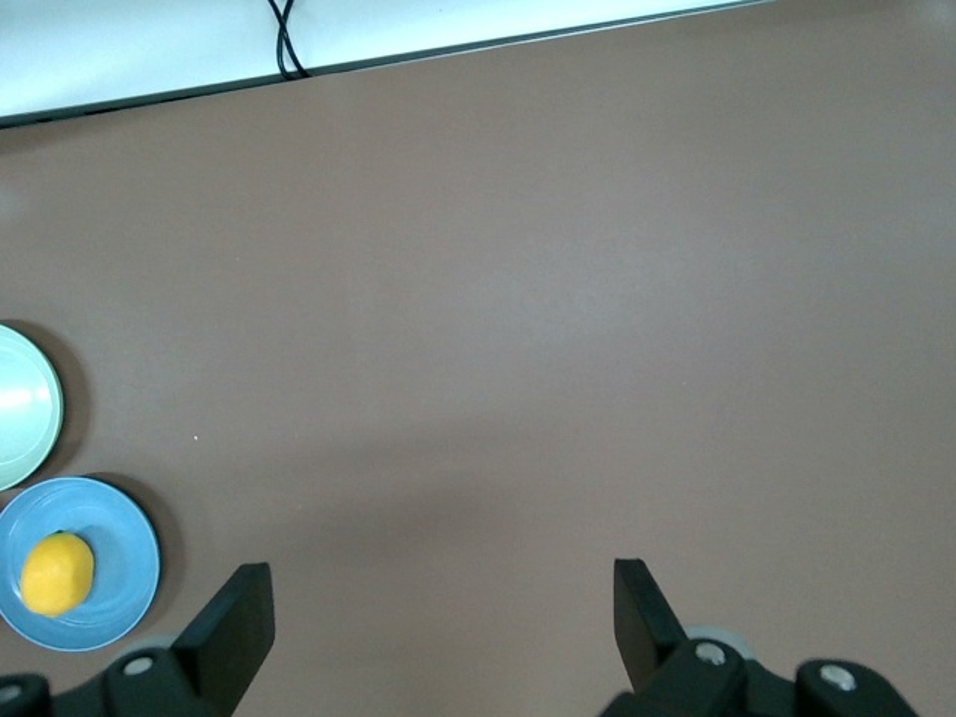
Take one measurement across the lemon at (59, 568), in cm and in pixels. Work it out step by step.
Actual span ≈ 8.4 cm
Edge pixels: (48, 615), (68, 534)
Span in pixels = √((68 - 48)² + (615 - 534)²) = 83 px
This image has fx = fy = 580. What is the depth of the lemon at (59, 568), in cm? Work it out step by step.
Distance = focal length × actual span / span in pixels = 580 × 8.4 / 83 = 58.7 cm
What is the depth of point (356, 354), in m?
0.66
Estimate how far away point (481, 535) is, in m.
0.66
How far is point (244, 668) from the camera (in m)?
0.13
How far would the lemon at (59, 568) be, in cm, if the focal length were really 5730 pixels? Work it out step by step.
Distance = focal length × actual span / span in pixels = 5730 × 8.4 / 83 = 579.9 cm
